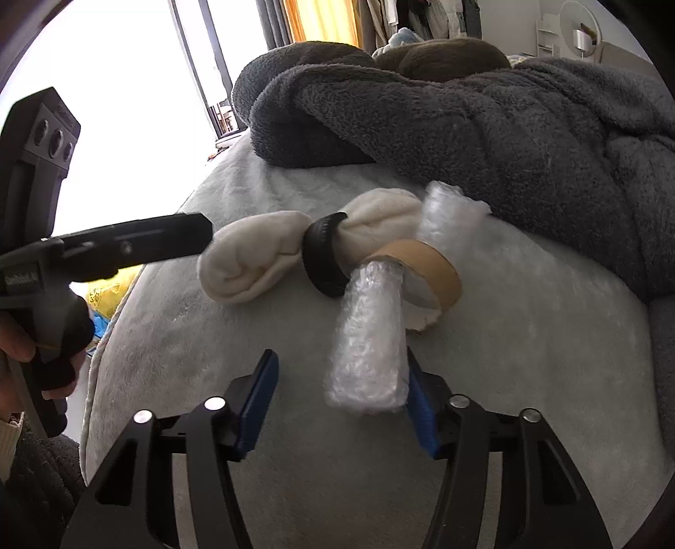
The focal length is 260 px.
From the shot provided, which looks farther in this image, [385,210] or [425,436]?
[385,210]

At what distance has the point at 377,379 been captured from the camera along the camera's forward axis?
84mm

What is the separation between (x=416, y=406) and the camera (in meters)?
0.082

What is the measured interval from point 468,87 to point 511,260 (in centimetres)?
22.1

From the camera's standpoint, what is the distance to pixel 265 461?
0.095m

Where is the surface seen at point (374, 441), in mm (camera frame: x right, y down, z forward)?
(16, 68, 98)

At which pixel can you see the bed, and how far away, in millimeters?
[253,337], 142 millimeters

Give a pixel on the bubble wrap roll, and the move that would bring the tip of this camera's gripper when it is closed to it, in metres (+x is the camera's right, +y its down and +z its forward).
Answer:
[369,337], offset (0.011, -0.017, -0.033)

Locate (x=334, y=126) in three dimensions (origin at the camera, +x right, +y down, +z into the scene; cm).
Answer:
(-0.3, -15.9, 22.6)

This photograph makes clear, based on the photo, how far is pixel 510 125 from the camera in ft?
0.519

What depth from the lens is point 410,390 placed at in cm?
8.8

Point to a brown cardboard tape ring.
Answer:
[426,270]

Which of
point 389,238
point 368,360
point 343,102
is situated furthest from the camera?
point 343,102

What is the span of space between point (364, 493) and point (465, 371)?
0.075 m

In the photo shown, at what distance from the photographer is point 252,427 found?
7.0cm

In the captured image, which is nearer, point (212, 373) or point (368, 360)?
point (368, 360)

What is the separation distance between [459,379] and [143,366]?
193 mm

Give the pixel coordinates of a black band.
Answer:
[325, 262]

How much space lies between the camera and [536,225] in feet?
0.554

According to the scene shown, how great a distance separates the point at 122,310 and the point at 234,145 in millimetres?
421

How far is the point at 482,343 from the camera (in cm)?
12.1
